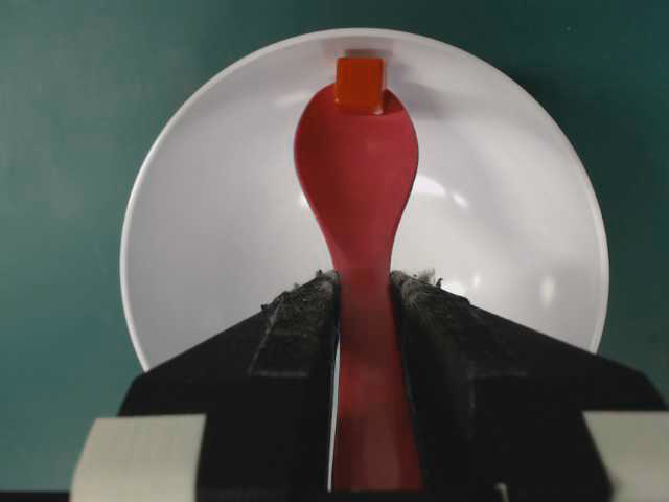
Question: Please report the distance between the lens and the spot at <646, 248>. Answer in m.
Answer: 0.266 meters

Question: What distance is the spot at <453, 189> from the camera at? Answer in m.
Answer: 0.255 meters

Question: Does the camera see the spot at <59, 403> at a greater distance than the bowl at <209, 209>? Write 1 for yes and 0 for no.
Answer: 1

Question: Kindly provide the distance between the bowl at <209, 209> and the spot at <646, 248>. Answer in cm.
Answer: 16.9 centimeters

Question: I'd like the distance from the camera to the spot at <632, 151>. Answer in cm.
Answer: 26.1 centimeters

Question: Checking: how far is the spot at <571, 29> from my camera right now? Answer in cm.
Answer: 25.7 centimeters

